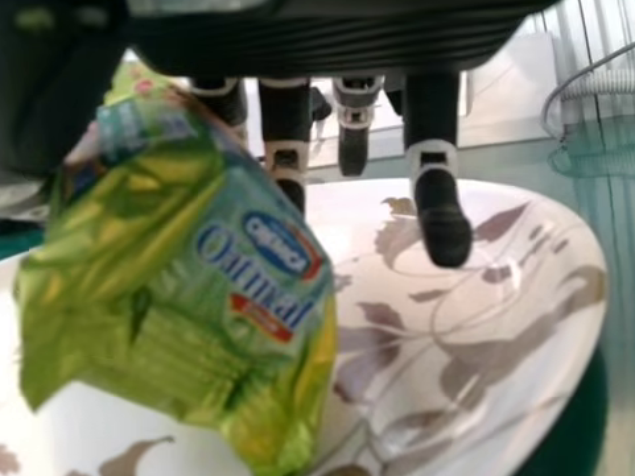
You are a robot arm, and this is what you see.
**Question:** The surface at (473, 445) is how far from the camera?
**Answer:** 59 mm

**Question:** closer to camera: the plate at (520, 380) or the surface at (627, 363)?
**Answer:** the plate at (520, 380)

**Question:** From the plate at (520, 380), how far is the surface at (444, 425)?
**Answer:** 15 mm

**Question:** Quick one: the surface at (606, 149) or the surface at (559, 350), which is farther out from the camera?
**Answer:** the surface at (606, 149)

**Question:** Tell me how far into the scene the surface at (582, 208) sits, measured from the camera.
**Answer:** 216 mm

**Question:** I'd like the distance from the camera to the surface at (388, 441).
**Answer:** 78 mm

